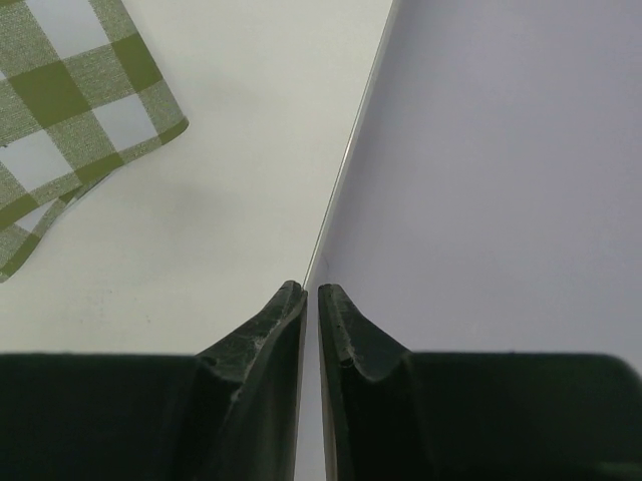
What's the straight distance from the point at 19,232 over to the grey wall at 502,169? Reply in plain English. Measured in 3D, the distance from the point at 19,232 to the grey wall at 502,169 is 12.9 in.
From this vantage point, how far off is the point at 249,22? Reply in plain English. From where the picture was taken, the point at 249,22 is about 9.9 in away.
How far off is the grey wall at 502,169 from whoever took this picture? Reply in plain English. The grey wall at 502,169 appears at a camera distance of 12.1 in.
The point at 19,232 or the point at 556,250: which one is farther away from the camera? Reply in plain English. Out of the point at 19,232 and the point at 556,250, the one further from the camera is the point at 556,250.
